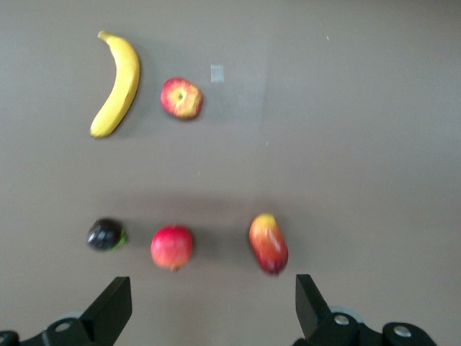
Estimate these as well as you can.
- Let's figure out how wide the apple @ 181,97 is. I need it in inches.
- 2.8 inches.
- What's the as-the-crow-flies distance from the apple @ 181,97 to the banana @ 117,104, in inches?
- 4.7 inches.
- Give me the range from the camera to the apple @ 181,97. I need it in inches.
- 18.6 inches.
